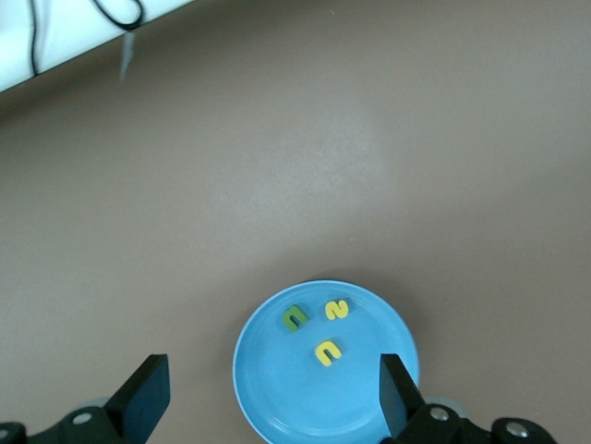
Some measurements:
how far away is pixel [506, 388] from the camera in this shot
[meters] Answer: Approximately 0.399 meters
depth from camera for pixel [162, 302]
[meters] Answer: Approximately 0.409 meters
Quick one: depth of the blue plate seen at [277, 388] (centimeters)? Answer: Approximately 40.1 centimeters
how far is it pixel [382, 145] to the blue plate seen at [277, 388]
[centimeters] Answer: Approximately 29.6 centimeters
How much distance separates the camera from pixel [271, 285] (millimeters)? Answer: Approximately 405 millimeters
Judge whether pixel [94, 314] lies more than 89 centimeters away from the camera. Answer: No
